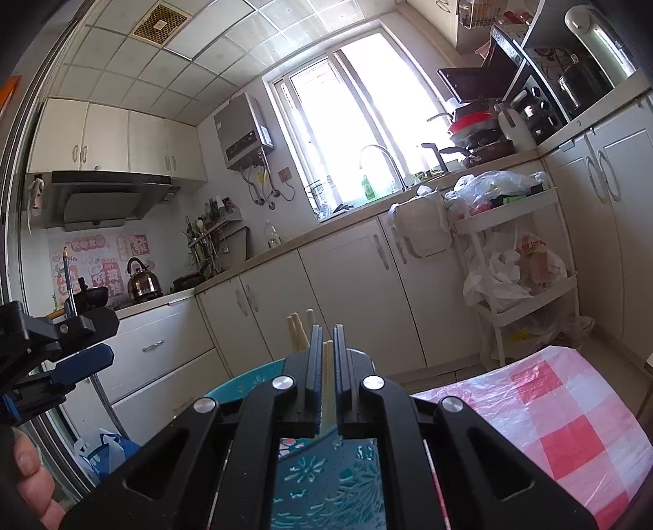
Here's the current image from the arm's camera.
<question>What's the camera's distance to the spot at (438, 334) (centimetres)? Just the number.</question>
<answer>92.1</answer>
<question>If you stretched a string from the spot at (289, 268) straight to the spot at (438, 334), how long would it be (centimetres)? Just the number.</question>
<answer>69.9</answer>
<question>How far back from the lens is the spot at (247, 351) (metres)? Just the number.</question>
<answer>1.291</answer>
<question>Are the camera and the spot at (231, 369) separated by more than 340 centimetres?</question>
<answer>no</answer>
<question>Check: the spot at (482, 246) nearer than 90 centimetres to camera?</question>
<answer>yes</answer>
